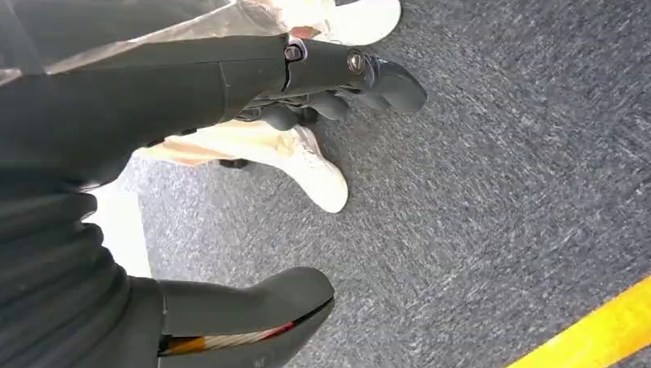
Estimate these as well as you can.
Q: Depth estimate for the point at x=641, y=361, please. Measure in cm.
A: That's 41.3 cm.
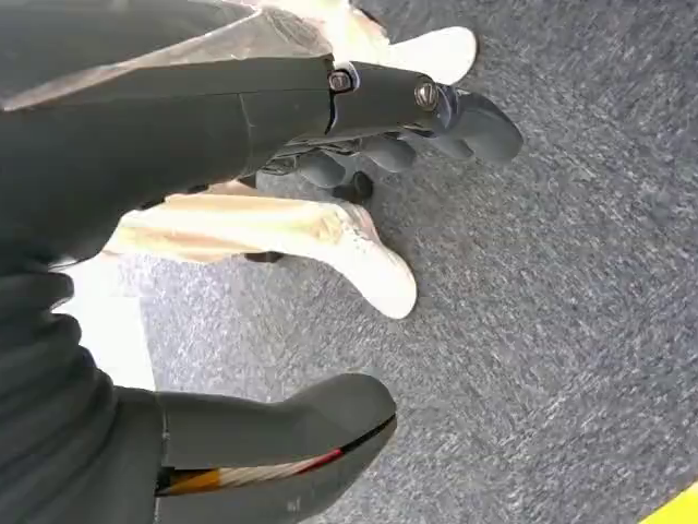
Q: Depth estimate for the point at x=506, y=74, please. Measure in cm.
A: That's 68.6 cm.
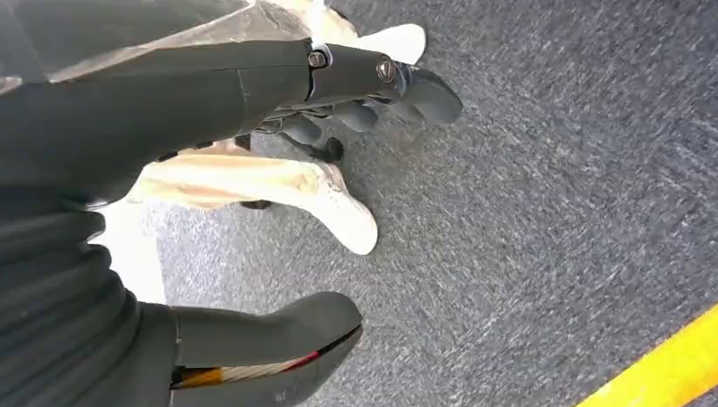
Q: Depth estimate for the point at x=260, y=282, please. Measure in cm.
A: That's 101.7 cm.
